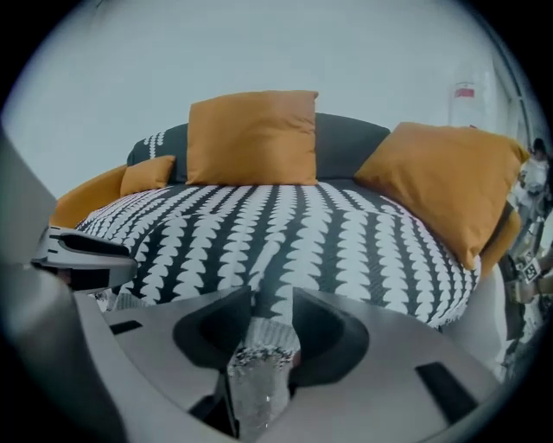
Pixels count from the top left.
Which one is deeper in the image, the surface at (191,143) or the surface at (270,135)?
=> The surface at (191,143).
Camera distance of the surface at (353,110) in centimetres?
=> 44.2 centimetres.
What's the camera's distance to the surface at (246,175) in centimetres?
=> 38.2 centimetres.
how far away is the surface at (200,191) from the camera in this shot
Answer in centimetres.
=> 36.3 centimetres.
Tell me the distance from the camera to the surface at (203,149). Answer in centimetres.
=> 38.8 centimetres.
